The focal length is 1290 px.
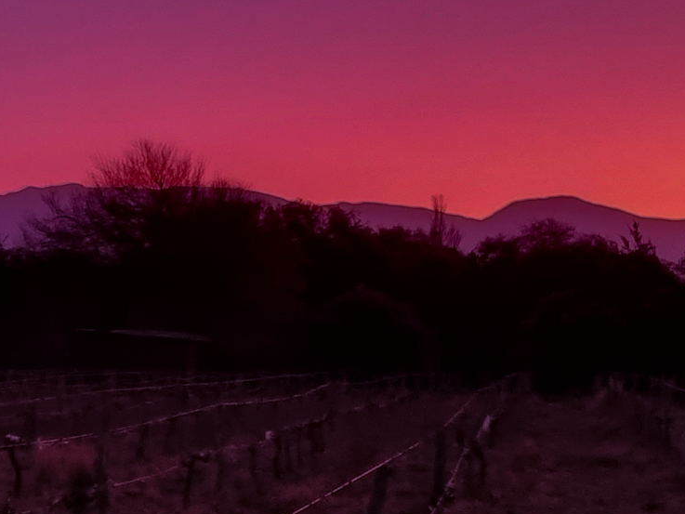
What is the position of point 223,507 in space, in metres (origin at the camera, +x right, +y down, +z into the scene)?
(-1.25, 2.71, 14.33)

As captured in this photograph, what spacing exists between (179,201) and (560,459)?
1381 inches

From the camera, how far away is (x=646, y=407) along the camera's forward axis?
29482mm

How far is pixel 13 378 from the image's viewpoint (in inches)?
1477

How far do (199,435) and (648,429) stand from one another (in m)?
9.51

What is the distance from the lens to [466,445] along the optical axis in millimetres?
18507

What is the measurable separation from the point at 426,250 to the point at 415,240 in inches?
188

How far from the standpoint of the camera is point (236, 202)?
179 ft

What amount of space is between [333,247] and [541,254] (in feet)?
32.1

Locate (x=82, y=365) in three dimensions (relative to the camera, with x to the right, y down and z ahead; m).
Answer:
(-9.19, 3.93, 48.77)

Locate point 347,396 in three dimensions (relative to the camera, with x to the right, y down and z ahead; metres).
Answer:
(0.17, 3.87, 36.16)

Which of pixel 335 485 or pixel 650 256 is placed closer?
pixel 335 485

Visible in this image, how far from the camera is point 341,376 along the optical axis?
154ft

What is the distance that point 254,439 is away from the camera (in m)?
19.1

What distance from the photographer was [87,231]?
54.6 meters

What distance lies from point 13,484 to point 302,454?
15.4 ft

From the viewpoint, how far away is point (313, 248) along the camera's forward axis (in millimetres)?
61699

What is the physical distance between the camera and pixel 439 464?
13652 millimetres

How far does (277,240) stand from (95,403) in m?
29.7

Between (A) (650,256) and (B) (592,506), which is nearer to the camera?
(B) (592,506)
